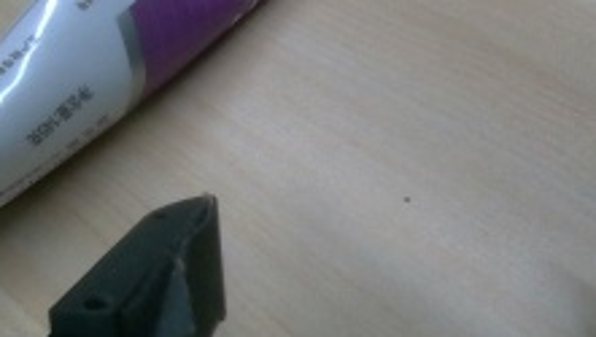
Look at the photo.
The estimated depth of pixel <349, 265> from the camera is 13.0 centimetres.
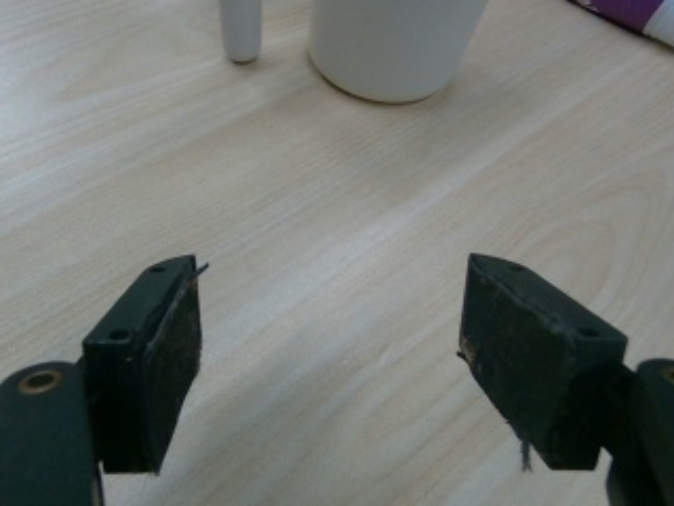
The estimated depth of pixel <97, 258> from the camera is 14.4 centimetres.
